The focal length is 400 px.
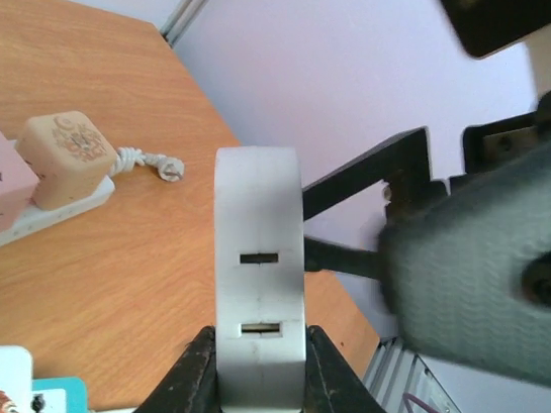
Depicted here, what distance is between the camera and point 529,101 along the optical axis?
0.558m

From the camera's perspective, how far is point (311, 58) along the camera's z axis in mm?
677

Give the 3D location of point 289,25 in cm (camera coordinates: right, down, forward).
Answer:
(2.4, -31.2, 68.3)

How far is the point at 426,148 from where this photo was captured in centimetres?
15.9

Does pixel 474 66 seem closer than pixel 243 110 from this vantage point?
Yes

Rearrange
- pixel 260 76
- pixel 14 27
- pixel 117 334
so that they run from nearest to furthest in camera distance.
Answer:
1. pixel 117 334
2. pixel 14 27
3. pixel 260 76

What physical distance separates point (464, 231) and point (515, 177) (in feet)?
0.033

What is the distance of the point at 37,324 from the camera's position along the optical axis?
0.967 ft

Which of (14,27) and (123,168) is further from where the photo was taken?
(14,27)

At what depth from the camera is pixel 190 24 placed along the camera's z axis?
76.8 centimetres

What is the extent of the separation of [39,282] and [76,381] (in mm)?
96

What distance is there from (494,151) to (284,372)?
126 mm

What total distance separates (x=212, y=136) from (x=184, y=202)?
18.6cm

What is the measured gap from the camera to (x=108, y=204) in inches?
16.25

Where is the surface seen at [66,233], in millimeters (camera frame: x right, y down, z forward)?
(-194, 25, 357)

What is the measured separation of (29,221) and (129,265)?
0.349 ft

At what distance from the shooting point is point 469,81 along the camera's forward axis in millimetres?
585

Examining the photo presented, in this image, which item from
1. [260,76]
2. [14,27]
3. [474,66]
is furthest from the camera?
[260,76]

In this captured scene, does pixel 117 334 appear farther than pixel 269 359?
Yes

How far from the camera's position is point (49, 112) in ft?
1.399

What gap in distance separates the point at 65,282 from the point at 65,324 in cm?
3.8

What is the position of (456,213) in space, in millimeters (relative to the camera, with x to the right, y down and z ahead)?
(23, 1, 52)

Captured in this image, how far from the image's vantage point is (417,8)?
595mm
